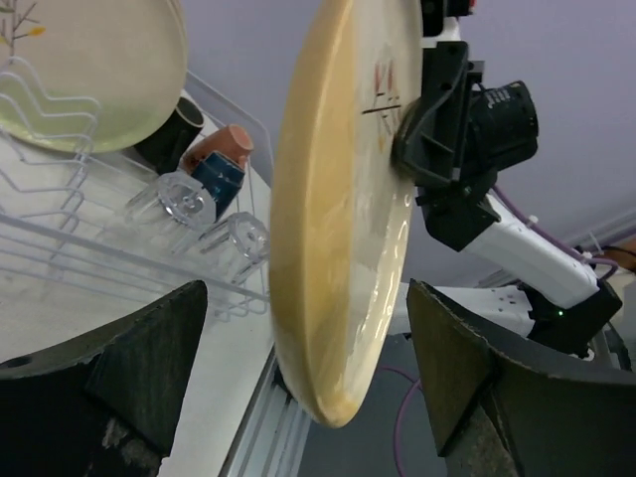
- Could a small leftward step, from the camera's view, help line the gripper up with the dark cup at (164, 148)?
= yes
- To push the dark cup away from the gripper, which side of it should your hand go on, right or left, as seen from the camera?
= right
